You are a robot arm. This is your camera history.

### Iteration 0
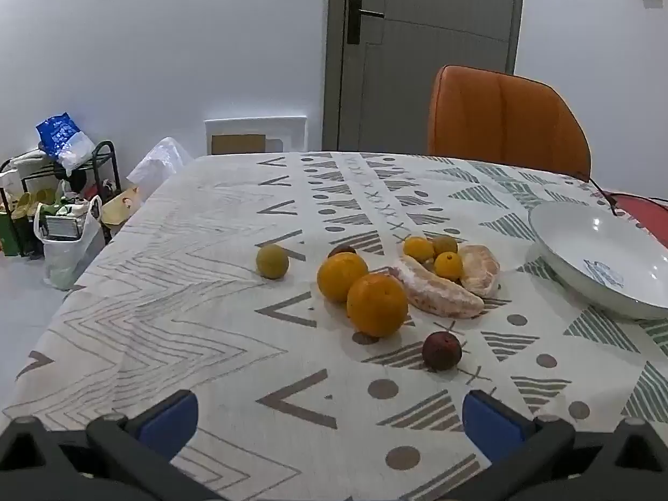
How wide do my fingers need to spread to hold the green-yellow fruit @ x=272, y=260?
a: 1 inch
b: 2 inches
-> a

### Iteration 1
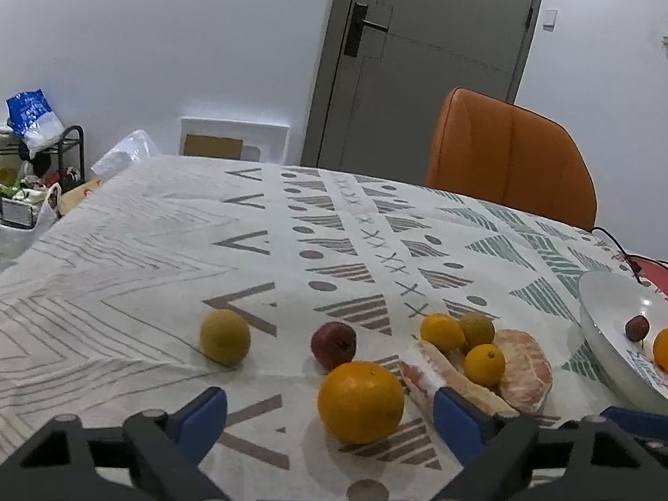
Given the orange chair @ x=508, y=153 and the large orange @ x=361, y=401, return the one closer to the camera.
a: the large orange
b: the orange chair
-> a
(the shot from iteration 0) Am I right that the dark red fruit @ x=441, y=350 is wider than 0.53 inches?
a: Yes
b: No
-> a
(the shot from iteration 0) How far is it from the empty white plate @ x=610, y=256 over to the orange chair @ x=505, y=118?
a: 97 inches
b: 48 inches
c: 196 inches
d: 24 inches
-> d
